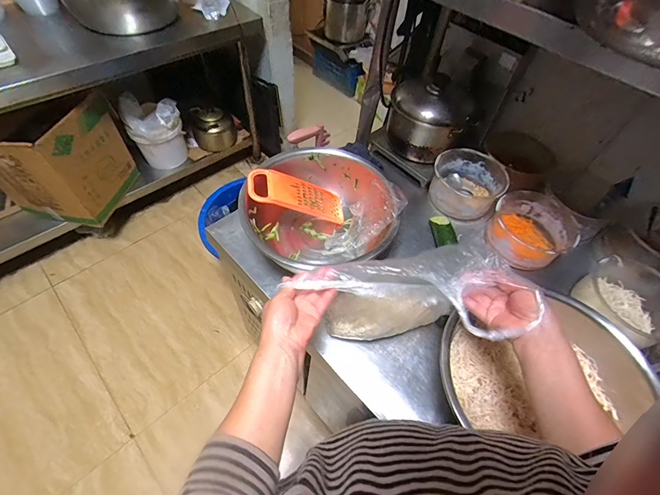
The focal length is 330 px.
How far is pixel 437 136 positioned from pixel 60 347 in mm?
1611

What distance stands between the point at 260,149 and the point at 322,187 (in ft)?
4.246

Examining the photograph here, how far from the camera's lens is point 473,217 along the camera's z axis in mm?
818

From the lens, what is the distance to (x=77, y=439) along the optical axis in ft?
3.844

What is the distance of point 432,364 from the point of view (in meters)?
0.638

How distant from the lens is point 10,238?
1540 millimetres

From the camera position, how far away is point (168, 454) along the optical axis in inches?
46.99

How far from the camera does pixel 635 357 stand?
0.551m

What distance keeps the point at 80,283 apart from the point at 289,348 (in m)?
1.568

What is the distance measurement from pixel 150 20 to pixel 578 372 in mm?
1650

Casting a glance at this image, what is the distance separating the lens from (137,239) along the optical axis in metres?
1.696

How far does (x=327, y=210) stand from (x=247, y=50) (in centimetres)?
112.5

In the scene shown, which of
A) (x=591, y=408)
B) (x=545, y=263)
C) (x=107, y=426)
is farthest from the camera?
(x=107, y=426)

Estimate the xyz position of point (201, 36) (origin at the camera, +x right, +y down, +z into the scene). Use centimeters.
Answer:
(-53.9, -88.8, 140.7)

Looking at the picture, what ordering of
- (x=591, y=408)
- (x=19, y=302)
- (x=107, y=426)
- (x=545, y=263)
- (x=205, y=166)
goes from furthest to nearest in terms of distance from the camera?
(x=205, y=166)
(x=19, y=302)
(x=107, y=426)
(x=545, y=263)
(x=591, y=408)

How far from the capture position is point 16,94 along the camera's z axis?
128.1cm

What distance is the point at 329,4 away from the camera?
219.6 centimetres

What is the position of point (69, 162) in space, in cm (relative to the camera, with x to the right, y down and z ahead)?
(-98.6, -32.3, 126.6)

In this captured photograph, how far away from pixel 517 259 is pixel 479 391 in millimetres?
330

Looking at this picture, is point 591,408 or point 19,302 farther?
point 19,302

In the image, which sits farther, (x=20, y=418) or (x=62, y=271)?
(x=62, y=271)

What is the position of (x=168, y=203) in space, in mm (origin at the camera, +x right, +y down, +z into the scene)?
(-893, -245, 1855)
